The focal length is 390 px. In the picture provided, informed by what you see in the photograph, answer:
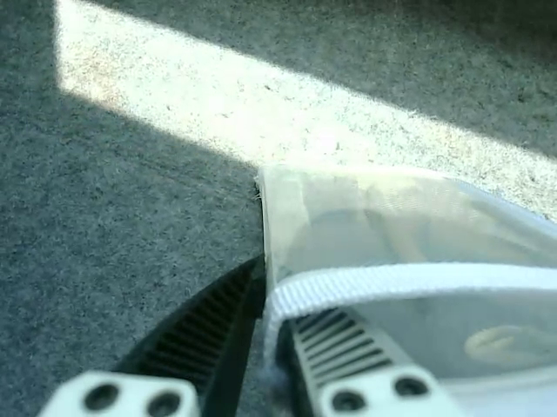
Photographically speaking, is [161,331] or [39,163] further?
[39,163]

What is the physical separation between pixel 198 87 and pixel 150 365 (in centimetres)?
26.0

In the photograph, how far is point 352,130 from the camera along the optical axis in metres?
0.304

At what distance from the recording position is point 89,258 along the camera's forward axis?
0.896 feet

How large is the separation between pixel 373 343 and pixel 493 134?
27.6 centimetres

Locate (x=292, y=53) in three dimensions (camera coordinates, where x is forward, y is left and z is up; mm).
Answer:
(319, -12, 125)

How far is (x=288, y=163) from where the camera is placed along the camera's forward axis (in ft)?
0.968

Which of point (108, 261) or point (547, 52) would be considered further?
point (547, 52)

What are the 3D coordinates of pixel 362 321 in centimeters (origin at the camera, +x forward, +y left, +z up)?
(9.9, -2.1, -2.8)

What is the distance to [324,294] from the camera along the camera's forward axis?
0.332 ft

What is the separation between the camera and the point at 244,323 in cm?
10.7

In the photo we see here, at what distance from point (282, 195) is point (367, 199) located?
2.39 inches

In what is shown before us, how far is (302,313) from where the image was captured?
0.100m

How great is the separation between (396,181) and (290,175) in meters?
0.078

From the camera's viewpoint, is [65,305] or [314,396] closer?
[314,396]

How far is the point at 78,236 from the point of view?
0.277m

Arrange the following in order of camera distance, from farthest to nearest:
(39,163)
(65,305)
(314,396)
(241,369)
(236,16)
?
(236,16) > (39,163) > (65,305) > (241,369) > (314,396)

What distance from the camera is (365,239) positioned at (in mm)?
265

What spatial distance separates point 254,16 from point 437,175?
196 millimetres

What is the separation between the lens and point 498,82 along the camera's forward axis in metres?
0.319

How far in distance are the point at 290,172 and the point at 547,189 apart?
195mm

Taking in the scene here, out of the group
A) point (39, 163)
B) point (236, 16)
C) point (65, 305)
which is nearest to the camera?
point (65, 305)

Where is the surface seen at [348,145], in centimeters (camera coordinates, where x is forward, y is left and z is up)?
(30.1, -5.4, 4.8)
